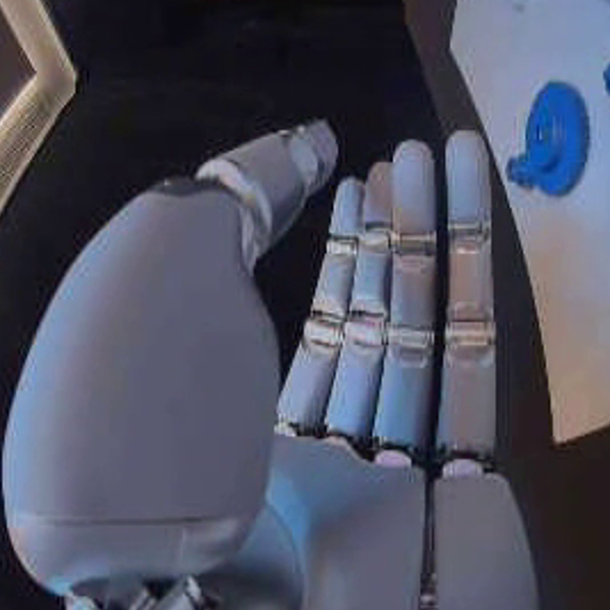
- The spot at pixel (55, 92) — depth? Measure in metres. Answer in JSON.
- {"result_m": 0.96}
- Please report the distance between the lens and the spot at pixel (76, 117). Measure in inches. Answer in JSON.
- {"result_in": 38}
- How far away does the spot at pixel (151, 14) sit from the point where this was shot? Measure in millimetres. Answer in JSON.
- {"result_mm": 897}
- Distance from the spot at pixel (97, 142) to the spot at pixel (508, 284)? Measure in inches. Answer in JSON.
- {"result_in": 48}
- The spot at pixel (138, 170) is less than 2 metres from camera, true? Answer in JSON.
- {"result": true}
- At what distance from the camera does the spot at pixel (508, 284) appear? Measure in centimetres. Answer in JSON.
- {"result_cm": 26}
